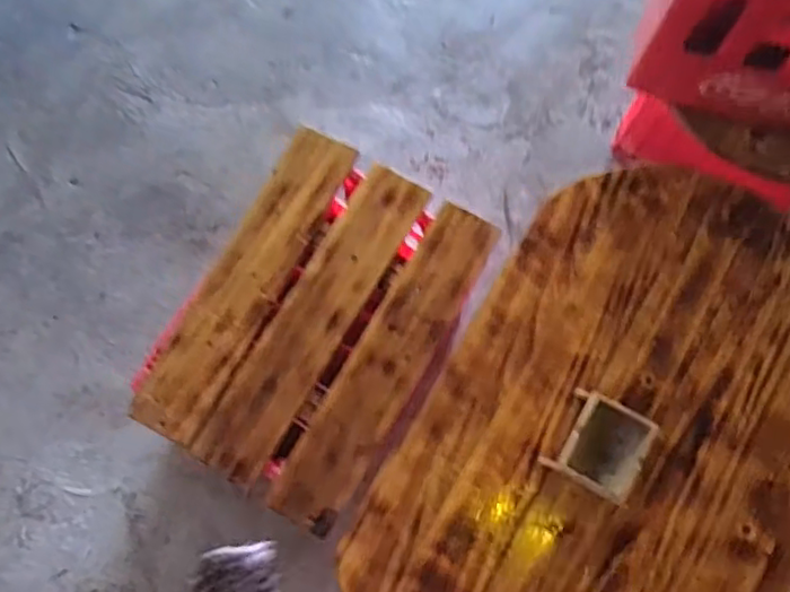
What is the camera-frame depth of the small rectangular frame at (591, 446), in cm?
73.5
